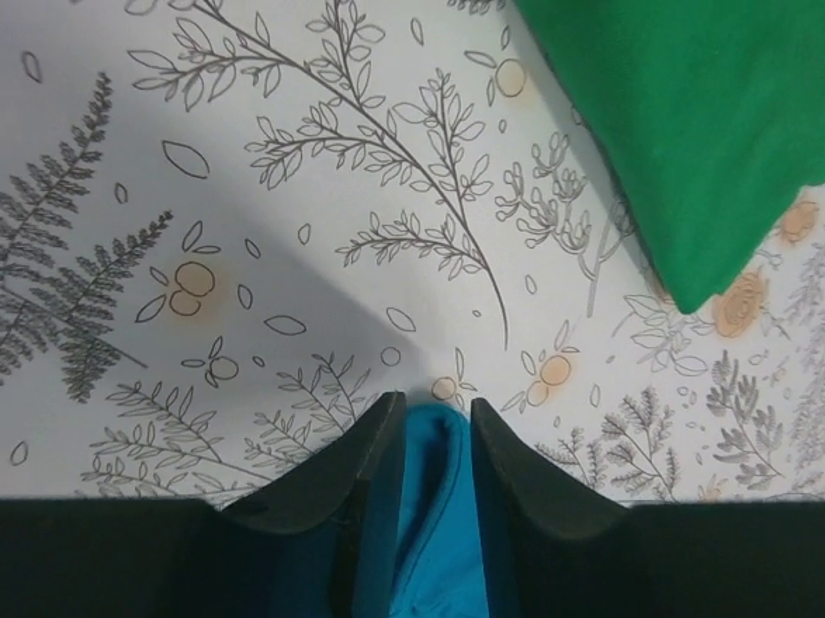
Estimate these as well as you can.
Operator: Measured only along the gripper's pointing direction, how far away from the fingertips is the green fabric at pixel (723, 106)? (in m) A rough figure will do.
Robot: roughly 0.06 m
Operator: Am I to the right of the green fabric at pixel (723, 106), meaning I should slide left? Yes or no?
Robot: no
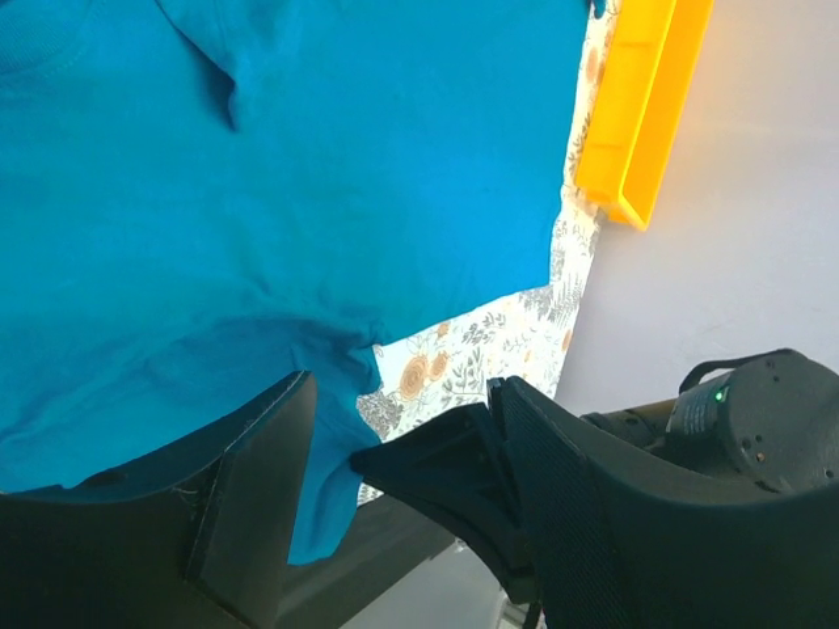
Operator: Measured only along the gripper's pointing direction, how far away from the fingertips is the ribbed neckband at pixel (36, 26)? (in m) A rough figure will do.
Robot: roughly 0.09 m
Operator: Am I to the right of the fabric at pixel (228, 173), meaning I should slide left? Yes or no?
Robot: yes
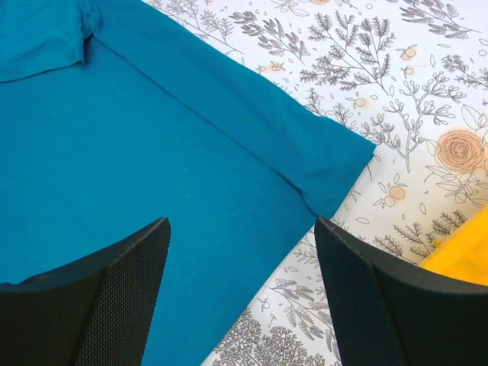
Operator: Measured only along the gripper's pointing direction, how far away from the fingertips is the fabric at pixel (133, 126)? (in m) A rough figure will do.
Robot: roughly 0.19 m
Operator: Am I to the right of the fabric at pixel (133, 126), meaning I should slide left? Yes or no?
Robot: yes
